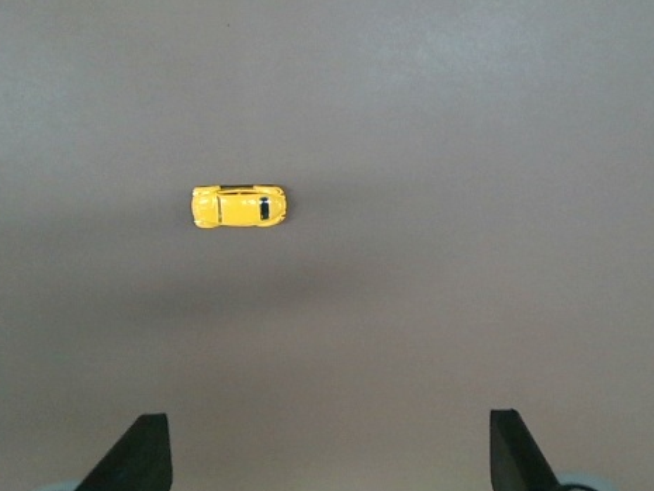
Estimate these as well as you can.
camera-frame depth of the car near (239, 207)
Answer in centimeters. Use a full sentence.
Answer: The car near (239, 207) has a depth from the camera of 60.0 centimeters.
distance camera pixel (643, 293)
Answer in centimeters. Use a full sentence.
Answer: The z-distance from the camera to pixel (643, 293) is 62.0 centimeters.
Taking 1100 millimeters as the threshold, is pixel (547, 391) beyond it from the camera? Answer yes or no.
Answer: No
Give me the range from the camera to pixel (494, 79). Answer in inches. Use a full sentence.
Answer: From where the picture was taken, pixel (494, 79) is about 22.7 inches away.
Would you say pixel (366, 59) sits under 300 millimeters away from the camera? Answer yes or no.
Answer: No
